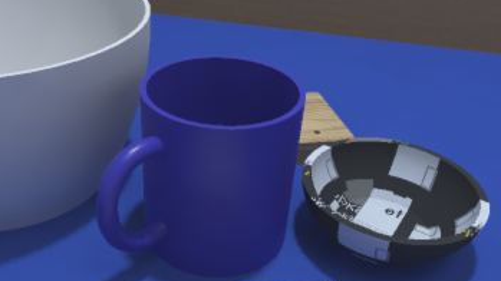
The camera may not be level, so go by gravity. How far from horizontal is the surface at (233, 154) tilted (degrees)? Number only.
90
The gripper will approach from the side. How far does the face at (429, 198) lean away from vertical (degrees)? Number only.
38
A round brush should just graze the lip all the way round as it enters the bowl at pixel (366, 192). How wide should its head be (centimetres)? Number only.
9.2
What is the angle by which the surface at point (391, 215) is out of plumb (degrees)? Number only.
90
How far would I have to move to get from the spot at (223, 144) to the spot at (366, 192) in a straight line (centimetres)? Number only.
14.1
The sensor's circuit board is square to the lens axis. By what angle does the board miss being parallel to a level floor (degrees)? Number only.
59
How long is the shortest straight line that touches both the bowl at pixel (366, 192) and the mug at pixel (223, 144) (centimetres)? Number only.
0.6
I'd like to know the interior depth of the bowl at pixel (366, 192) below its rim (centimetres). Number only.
3.1
